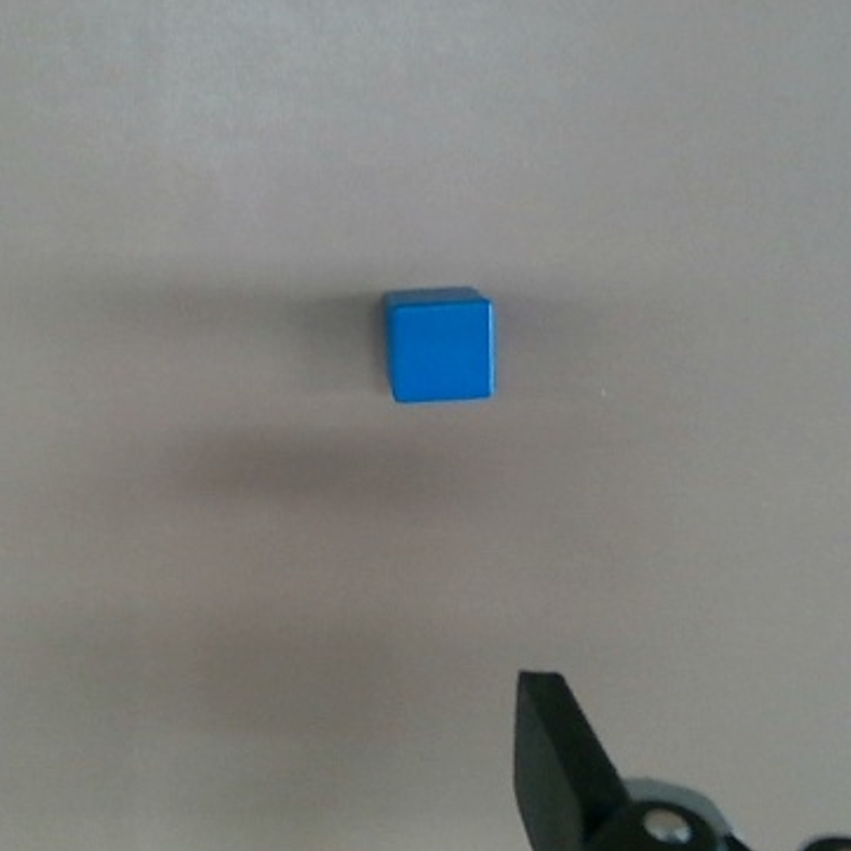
I need the width of the blue cube at (440, 346). Give it in mm.
54 millimetres
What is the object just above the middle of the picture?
A blue cube
Range to the blue cube at (440, 346) (mm)?
449 millimetres
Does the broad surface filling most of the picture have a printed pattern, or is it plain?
Plain, with soft shadows
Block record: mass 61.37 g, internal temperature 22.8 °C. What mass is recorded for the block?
The block's recorded mass is 61.37 g.
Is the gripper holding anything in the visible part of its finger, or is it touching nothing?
The visible gripper finger is touching nothing.
